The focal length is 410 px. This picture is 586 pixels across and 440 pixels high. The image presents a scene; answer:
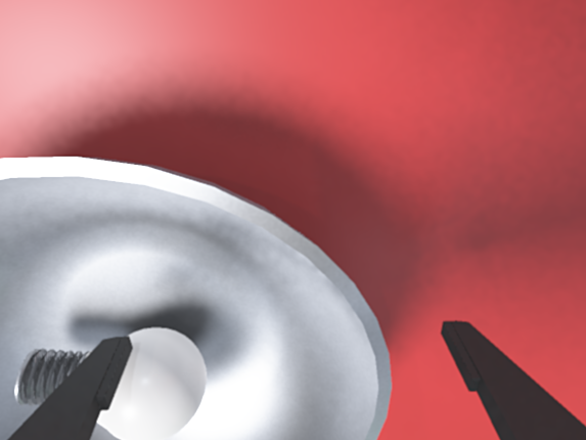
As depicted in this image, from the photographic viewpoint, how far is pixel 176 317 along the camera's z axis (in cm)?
11.7

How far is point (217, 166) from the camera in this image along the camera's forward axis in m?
0.099

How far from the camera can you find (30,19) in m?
0.082

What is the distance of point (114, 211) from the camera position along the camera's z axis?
0.095 metres

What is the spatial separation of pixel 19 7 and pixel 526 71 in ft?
0.355

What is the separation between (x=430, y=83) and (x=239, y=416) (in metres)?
0.112

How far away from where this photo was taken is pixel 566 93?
3.75 inches

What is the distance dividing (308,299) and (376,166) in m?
0.038

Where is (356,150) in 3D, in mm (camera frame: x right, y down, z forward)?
(15, -17, 99)

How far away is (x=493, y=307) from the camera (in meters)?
0.127

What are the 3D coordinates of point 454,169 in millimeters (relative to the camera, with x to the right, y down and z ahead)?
(41, -13, 103)

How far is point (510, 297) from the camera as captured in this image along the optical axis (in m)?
0.125

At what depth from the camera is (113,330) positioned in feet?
0.385

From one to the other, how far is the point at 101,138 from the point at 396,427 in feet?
0.462

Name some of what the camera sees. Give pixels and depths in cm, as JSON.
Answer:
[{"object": "bulb", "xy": [144, 388], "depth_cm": 9.5}, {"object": "bowl", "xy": [180, 279], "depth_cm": 11.0}]

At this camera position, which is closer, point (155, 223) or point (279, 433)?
point (155, 223)
